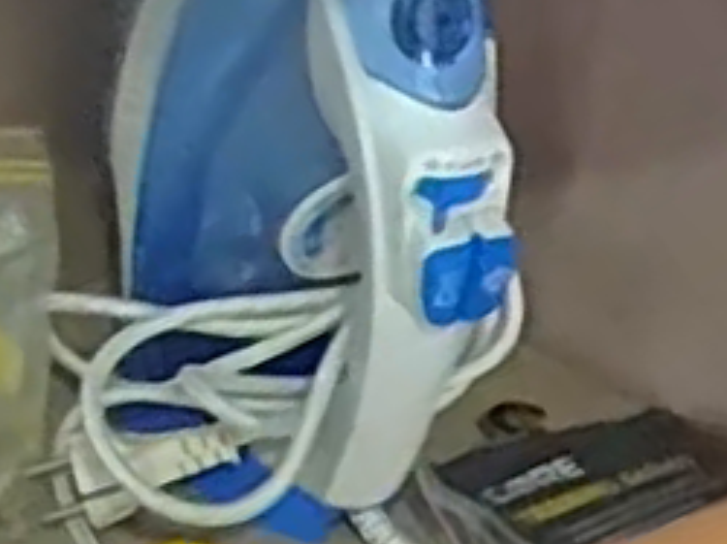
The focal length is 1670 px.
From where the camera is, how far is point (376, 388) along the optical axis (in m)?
0.552

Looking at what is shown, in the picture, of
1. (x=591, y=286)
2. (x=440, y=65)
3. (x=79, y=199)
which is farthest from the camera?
(x=591, y=286)

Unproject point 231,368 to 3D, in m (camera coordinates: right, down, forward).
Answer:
(-0.047, 0.034, 0.592)

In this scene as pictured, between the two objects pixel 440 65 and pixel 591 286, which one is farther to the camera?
pixel 591 286

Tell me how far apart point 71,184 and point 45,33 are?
80 mm

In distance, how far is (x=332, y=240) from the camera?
571 mm

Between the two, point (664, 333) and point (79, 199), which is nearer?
point (79, 199)

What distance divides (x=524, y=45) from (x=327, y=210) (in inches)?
5.25

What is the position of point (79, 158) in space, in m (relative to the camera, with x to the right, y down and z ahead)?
(-0.108, -0.043, 0.634)

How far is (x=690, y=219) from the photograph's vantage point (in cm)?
67.9

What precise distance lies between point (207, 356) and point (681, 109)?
0.656ft

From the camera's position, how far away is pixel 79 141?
63.0 cm

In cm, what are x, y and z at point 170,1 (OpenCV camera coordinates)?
(-6.3, -8.8, 54.8)

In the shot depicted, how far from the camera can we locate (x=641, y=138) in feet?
2.151

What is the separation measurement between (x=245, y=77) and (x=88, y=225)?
14.1 cm

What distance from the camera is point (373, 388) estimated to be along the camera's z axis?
0.551 m

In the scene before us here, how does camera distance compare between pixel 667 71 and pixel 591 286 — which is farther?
pixel 591 286

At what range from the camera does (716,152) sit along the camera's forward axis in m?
0.648

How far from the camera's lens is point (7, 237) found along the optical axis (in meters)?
0.588

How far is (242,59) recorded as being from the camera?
542mm

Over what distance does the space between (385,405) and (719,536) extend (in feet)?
0.913

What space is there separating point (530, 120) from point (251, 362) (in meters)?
0.163

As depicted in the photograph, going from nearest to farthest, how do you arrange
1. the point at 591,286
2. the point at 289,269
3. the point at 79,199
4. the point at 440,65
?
the point at 440,65 → the point at 289,269 → the point at 79,199 → the point at 591,286
